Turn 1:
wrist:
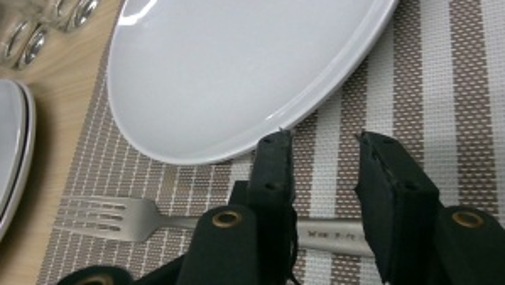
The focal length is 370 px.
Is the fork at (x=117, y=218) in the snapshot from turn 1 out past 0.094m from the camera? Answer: yes
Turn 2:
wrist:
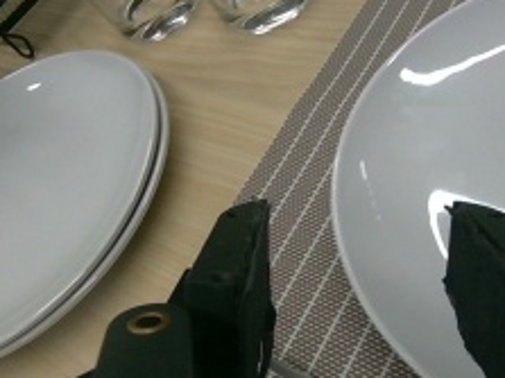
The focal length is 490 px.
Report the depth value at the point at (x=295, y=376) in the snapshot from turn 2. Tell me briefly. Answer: Roughly 0.181m from the viewpoint.
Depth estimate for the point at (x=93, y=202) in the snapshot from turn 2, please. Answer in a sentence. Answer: It's roughly 0.274m from the lens.
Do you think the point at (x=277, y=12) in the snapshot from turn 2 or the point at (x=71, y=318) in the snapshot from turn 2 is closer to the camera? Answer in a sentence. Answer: The point at (x=71, y=318) in the snapshot from turn 2 is nearer.
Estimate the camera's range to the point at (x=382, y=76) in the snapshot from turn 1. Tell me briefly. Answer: Estimated at 0.148m.
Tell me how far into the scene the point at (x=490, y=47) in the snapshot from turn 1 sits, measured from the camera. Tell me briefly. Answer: Approximately 0.125m.
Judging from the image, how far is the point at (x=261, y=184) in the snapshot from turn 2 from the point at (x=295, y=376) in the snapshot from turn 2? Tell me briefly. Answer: ~0.094m
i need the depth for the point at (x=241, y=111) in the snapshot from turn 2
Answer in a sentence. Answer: Its depth is about 0.274m.
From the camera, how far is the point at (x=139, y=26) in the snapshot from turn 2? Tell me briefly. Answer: About 0.338m from the camera.
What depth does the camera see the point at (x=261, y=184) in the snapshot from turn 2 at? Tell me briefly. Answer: 0.239m, roughly.
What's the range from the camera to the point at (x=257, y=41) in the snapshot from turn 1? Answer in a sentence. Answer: It's roughly 0.193m from the lens.
